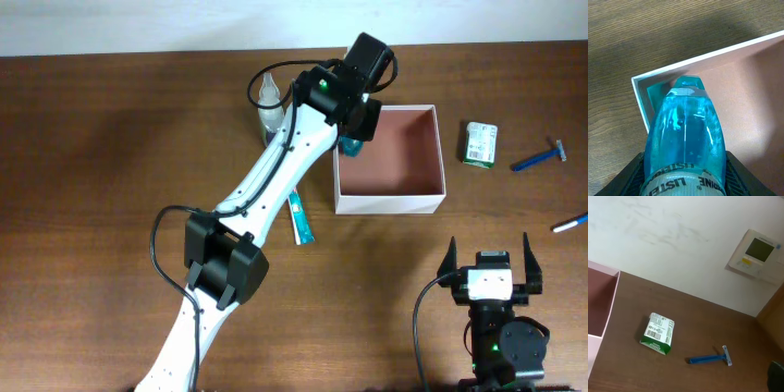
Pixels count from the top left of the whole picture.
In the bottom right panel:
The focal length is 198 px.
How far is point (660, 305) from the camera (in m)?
0.529
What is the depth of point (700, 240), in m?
0.586
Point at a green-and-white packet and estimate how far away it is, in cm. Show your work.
Location: (659, 334)
Endpoints: (646, 328), (672, 338)
Span in the image = √((672 − 646)² + (338 − 328)²) = 28 px
Real span ≈ 5.3 cm
Distance from the camera = focal length × real span / span in the image = 198 × 5.3 / 28 = 37.5 cm
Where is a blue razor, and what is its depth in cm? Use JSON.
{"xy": [711, 357], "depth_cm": 41.4}
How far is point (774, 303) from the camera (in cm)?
70.7
